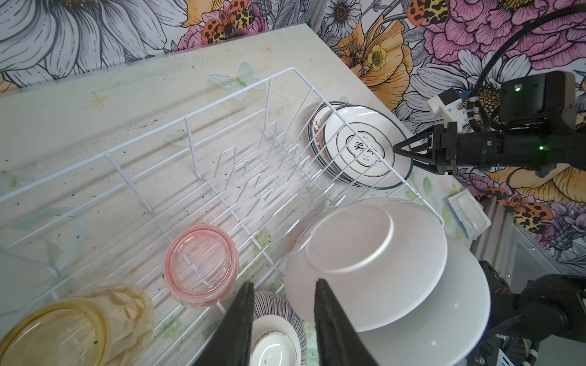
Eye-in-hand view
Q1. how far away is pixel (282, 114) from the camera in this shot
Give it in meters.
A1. 0.448

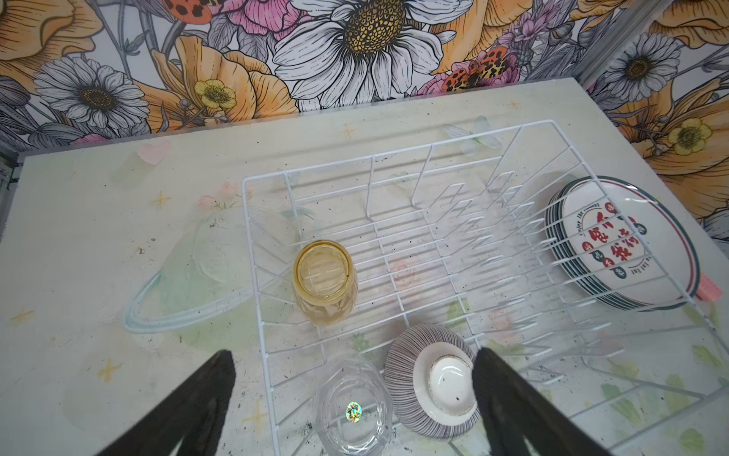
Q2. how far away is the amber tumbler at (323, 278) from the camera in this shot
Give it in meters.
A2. 0.256

